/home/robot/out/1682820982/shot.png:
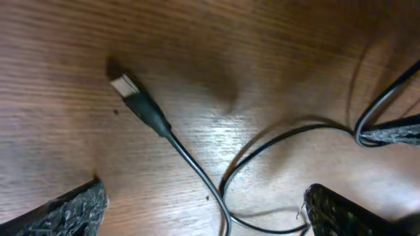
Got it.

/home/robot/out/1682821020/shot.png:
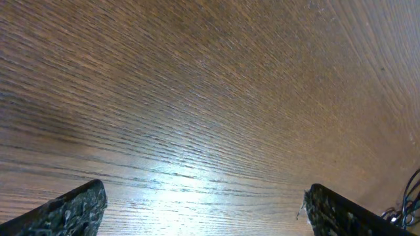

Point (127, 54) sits 0.097 m from the camera.
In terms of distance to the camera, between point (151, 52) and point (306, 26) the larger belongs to point (306, 26).
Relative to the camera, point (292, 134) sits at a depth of 0.183 m.
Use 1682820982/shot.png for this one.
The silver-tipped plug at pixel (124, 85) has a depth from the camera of 0.078 m.
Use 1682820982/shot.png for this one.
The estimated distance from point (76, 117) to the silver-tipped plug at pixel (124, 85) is 0.021 m.
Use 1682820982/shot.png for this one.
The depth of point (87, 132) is 0.082 m.
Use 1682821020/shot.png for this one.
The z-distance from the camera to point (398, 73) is 0.236 m.
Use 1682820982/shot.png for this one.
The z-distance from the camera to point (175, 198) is 0.120 m.
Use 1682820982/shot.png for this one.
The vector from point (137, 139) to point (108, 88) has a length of 0.026 m.
